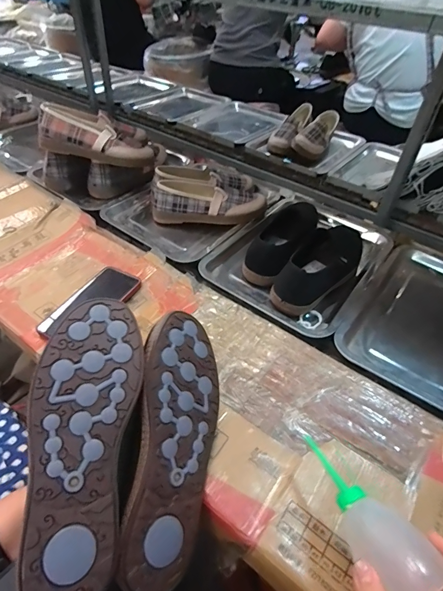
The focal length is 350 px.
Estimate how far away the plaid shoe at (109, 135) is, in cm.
78.2
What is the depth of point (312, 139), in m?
1.044
